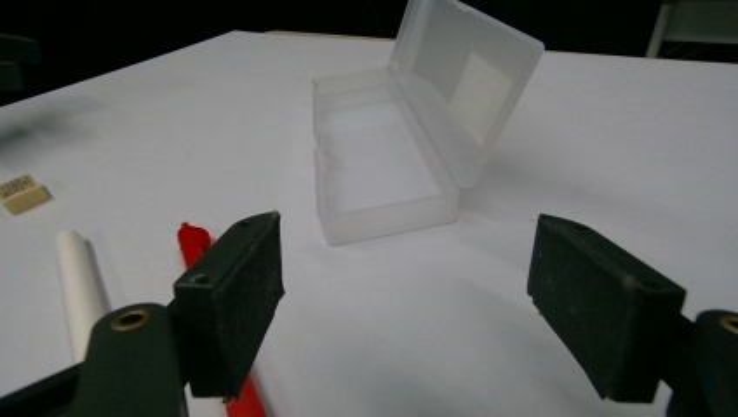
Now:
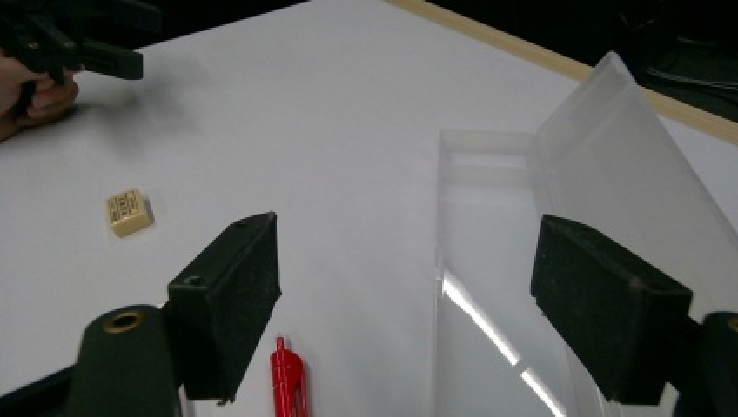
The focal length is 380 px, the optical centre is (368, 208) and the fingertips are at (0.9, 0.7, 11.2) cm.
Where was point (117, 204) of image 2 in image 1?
[8, 187]
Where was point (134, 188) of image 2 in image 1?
[27, 174]
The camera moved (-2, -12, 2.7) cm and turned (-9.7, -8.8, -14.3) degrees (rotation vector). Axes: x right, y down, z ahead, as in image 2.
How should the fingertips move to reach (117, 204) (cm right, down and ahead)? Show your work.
In image 1: (8, 187)
Lens distortion: small
With the camera's turn undone = (8, 187) rotated by (9.7, 8.8, 14.3) degrees = (115, 53)
Shift in y = 53 − 204 = -151 px
Pixels from centre = 53 − 208 = -155 px
Depth = (focal length × move down − pixels from centre × move ahead) / shift = (380 × (-12) − (-155) × 2.7) / (-151) = (-4560 − (-418.5)) / (-151) = -4141.5 / (-151) = 27.4 cm
Right of the camera ≈ -18.3 cm
Down from the camera ≈ -0.3 cm
Offset = (right, down, depth) − fingertips = (-18.3, -0.3, 27.4) − (0.9, 0.7, 11.2) = (-19.2, -1.0, 16.2) cm
If I closed now, would that point be between the fingertips? no
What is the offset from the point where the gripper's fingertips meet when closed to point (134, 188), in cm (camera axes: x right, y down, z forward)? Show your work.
In image 1: (27, 174)
Lens distortion: small
With the camera's turn undone = (27, 174) rotated by (9.7, 8.8, 14.3) degrees = (132, 44)
Shift in y = 44 − 188 = -144 px
Pixels from centre = 44 − 208 = -164 px
Depth = (focal length × move down − pixels from centre × move ahead) / shift = (380 × (-12) − (-164) × 2.7) / (-144) = (-4560 − (-442.8)) / (-144) = -4117.2 / (-144) = 28.6 cm
Right of the camera ≈ -17.8 cm
Down from the camera ≈ -1.5 cm
Offset = (right, down, depth) − fingertips = (-17.8, -1.5, 28.6) − (0.9, 0.7, 11.2) = (-18.7, -2.2, 17.4) cm
If I closed now, would that point be between the fingertips? no
